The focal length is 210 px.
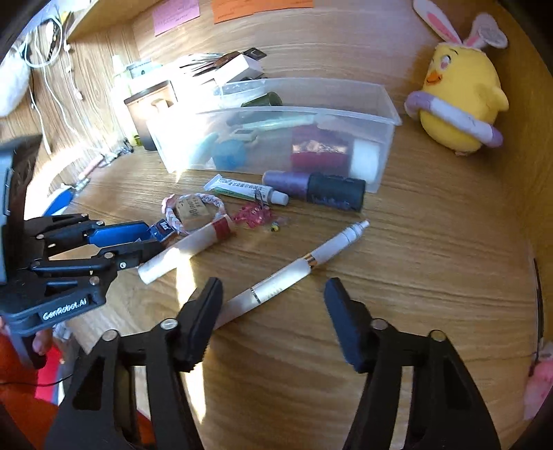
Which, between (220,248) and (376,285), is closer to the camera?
(376,285)

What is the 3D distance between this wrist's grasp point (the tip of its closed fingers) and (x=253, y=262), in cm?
2.7

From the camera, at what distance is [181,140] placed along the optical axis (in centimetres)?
20.7

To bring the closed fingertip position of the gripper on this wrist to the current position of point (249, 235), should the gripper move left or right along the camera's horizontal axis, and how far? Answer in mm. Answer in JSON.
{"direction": "left", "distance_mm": 20}

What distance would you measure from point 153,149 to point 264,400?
392 mm

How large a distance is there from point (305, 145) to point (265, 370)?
0.165m

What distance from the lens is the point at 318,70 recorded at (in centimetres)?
31.5

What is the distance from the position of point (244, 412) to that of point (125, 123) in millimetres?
497

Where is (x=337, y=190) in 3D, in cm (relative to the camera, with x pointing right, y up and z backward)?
(4.9, 2.9, -15.3)

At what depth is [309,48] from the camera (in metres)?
0.286

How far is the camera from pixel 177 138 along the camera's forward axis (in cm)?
20.7

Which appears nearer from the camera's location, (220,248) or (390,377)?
(390,377)

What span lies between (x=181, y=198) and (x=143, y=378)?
158mm

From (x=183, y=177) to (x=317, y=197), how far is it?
16.7 centimetres

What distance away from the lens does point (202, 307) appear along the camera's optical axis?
8.3cm

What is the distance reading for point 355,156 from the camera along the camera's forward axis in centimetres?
15.6

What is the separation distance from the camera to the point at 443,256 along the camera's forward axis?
0.125 m

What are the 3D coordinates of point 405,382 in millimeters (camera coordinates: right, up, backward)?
(74, -84, -78)

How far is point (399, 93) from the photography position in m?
0.287

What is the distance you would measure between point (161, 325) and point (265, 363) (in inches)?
2.48

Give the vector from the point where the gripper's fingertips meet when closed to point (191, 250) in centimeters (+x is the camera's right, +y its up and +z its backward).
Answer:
(-6.1, 2.2, -2.0)

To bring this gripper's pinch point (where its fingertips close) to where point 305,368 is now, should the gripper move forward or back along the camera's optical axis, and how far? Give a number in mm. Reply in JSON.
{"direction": "back", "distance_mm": 33}

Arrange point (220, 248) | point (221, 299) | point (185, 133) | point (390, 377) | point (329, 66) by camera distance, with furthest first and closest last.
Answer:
point (329, 66)
point (185, 133)
point (220, 248)
point (221, 299)
point (390, 377)

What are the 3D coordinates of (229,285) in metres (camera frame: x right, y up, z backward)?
(-0.029, -0.037, -0.138)

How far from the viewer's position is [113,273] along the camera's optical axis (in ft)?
0.378

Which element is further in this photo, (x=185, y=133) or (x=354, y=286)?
(x=185, y=133)

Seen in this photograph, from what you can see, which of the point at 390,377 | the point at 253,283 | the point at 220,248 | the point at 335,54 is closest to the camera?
the point at 390,377
